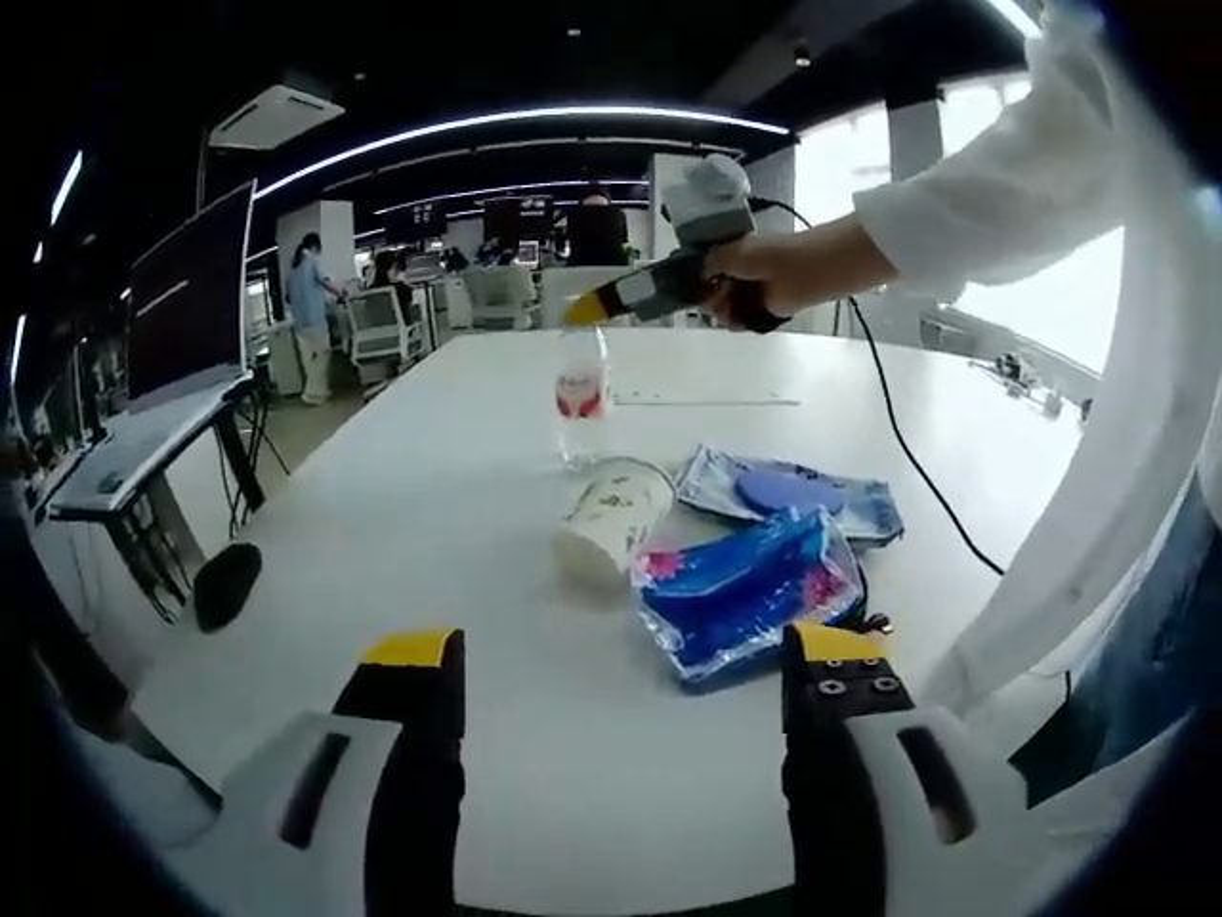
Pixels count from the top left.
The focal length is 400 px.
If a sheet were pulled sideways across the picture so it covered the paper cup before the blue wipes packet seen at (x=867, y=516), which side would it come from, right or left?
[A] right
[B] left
B

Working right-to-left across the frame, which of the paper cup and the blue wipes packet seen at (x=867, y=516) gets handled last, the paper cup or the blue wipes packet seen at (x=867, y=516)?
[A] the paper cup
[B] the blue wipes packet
A

